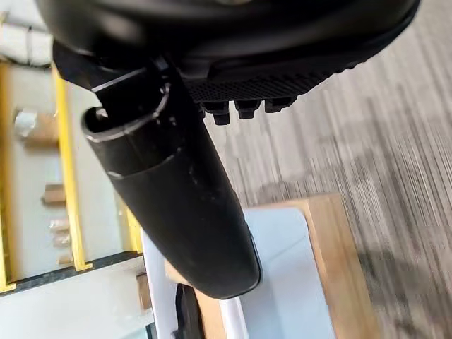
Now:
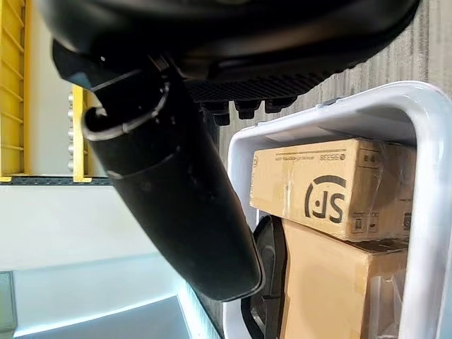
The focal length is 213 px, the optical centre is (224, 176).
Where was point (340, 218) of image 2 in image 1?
hidden
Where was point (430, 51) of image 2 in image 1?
[270, 130]
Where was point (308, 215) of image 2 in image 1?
hidden
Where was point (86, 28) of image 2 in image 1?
on the gripper
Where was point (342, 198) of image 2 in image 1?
hidden
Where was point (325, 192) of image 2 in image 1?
hidden
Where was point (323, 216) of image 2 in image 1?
hidden
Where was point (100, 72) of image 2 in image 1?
on the gripper
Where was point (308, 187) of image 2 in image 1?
hidden
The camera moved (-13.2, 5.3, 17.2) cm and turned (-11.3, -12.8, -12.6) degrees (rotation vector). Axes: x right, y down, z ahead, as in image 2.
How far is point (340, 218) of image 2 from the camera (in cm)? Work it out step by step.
In image 1: hidden, so can't triangulate
Estimated depth ≈ 31.4 cm
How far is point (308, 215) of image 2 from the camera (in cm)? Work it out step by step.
In image 1: hidden, so can't triangulate
Estimated depth ≈ 36.9 cm
